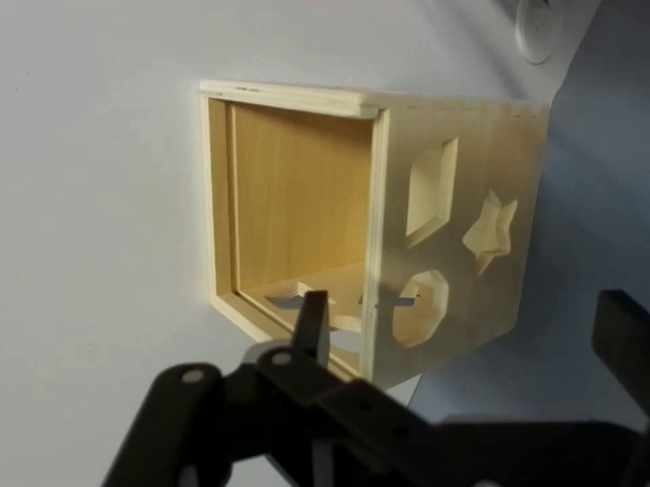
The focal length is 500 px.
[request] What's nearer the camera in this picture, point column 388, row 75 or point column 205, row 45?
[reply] Between point column 388, row 75 and point column 205, row 45, the one that comes first in depth is point column 205, row 45.
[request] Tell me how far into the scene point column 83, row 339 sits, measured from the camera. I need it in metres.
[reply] In this image, the depth of point column 83, row 339 is roughly 0.285 meters.
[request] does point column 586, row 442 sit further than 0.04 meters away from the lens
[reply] Yes.
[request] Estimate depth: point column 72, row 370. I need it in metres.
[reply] As far as I can tell, point column 72, row 370 is 0.286 meters from the camera.
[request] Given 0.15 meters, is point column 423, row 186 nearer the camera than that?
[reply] No.
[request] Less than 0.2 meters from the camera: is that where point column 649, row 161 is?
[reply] No.
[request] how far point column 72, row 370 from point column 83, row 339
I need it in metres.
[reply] Point column 72, row 370 and point column 83, row 339 sit about 0.018 meters from each other.
